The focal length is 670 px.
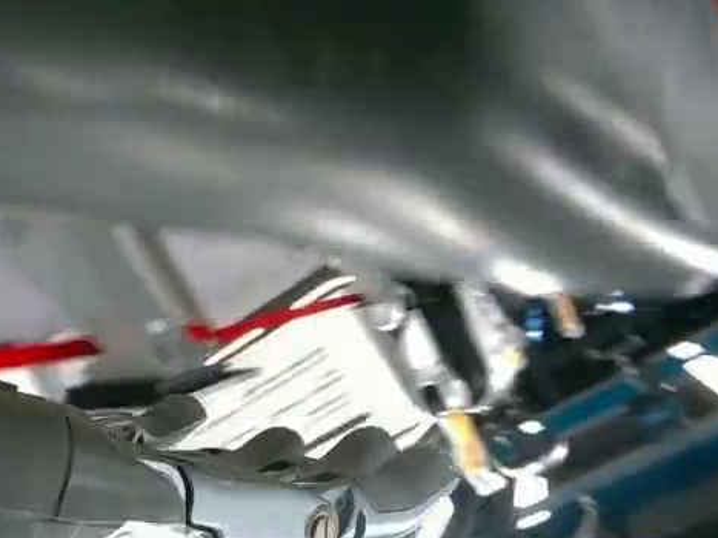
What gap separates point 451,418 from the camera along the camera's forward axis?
197.0 centimetres

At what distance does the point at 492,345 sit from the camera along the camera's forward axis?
1999mm

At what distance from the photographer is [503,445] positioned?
6.679ft

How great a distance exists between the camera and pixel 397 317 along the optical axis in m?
1.884

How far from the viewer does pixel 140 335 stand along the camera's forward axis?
1.332m

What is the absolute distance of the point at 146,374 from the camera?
1300 mm

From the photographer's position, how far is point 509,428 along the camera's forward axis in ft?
6.789

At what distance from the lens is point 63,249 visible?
1.359 m

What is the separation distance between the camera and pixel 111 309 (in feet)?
4.396
